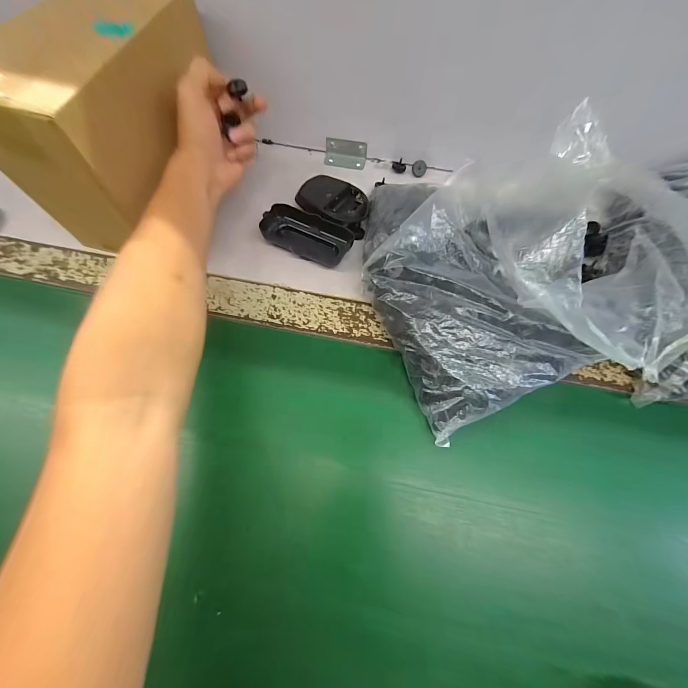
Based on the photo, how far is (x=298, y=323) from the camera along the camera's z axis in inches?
12.93

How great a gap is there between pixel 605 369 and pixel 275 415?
0.366 meters

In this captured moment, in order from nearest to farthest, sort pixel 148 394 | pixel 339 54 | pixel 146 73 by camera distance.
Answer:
pixel 148 394 → pixel 146 73 → pixel 339 54

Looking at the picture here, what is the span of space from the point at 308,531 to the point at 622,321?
1.254ft

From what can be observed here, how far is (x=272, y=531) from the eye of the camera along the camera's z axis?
0.332m

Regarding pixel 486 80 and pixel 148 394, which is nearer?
pixel 148 394

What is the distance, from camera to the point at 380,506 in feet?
1.177

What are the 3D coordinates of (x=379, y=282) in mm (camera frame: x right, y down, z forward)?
(36, -62, 300)

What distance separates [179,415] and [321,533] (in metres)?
0.235

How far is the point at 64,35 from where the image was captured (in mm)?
284

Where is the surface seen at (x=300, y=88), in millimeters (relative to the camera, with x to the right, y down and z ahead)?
(-75, -439, 509)

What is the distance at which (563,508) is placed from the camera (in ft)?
1.640

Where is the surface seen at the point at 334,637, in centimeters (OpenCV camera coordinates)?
(-1.0, 30.2, 30.5)

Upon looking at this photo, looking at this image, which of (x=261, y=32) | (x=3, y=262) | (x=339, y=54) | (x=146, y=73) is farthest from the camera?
(x=339, y=54)

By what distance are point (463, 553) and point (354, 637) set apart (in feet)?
0.465

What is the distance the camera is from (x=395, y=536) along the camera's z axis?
0.344m

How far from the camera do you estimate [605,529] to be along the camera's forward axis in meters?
0.460

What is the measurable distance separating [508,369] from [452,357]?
5.4cm

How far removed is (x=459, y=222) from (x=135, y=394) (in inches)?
13.15

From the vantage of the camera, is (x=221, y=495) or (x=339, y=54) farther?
(x=339, y=54)

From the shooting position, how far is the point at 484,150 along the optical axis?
0.510 metres

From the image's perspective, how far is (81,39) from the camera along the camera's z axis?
29.7cm

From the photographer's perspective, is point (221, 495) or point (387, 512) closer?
point (221, 495)
